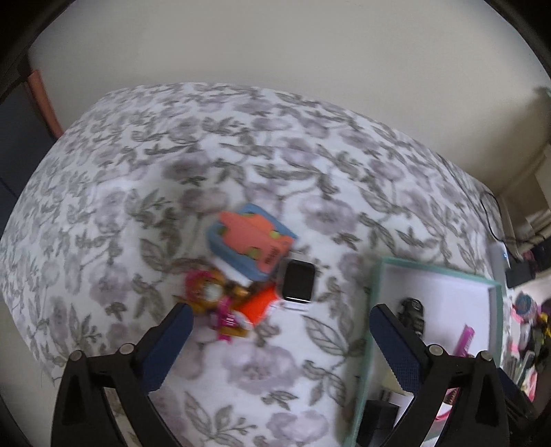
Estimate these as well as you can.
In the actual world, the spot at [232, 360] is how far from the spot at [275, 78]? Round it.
0.51 m
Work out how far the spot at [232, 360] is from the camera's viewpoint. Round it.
0.18 m
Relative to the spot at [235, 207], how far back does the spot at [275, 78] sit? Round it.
0.11 m
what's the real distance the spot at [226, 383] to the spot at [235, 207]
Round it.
0.20 m
